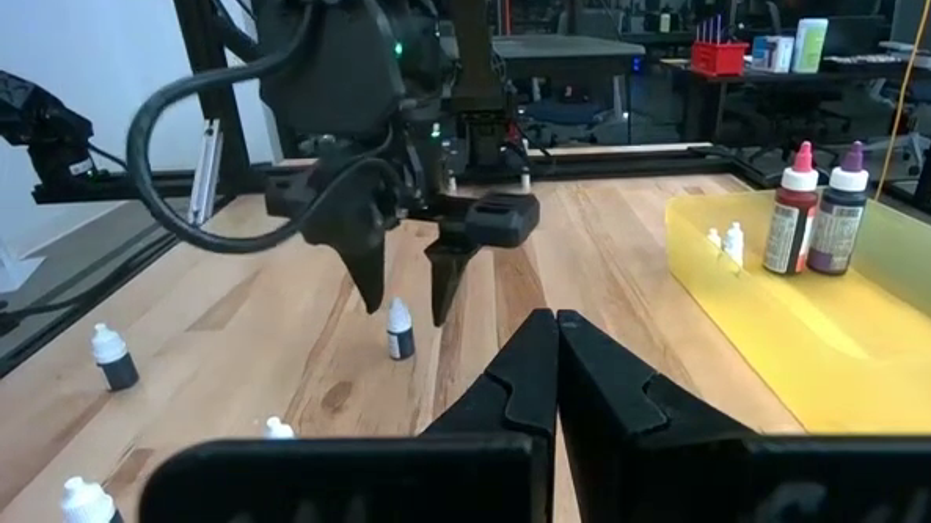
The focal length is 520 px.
For alignment with the black-labelled bottle at pixel (x=110, y=351), is a left correction of the hand required?
yes

Give the vertical distance between the gripper's pointing direction and the yellow tray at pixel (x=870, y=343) in the hand-mounted camera view. (Unit: mm)
down by 146

Would you say the end effector should go up or down, in its camera view, to point directly at the black-labelled bottle at pixel (x=110, y=351)?
down

Tell me the sideways distance I'd have to cover to line up with the yellow tray. (Unit: mm)
right by 254

